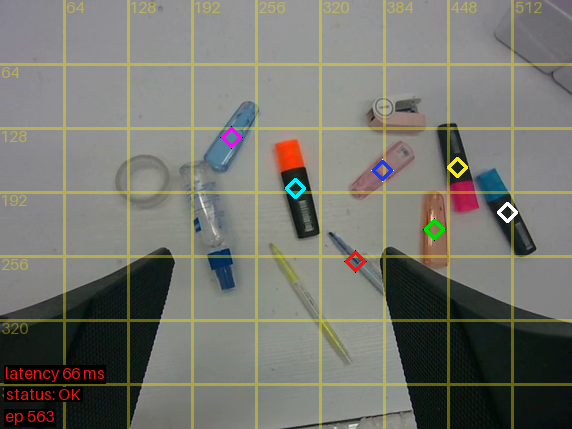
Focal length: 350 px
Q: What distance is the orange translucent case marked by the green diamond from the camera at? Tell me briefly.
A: About 380 mm.
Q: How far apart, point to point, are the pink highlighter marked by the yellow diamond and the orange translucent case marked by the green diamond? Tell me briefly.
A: Best guess: 79 mm.
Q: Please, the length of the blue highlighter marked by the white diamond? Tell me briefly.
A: Maybe 105 mm.
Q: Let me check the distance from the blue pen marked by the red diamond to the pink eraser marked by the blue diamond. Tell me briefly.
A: Close to 104 mm.
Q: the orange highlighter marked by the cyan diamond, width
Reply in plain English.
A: The orange highlighter marked by the cyan diamond: about 27 mm.
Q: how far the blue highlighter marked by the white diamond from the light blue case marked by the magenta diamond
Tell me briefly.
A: Close to 319 mm.
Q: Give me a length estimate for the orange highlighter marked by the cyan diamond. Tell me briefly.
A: 106 mm or so.
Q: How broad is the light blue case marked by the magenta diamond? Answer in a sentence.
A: My estimate is 25 mm.
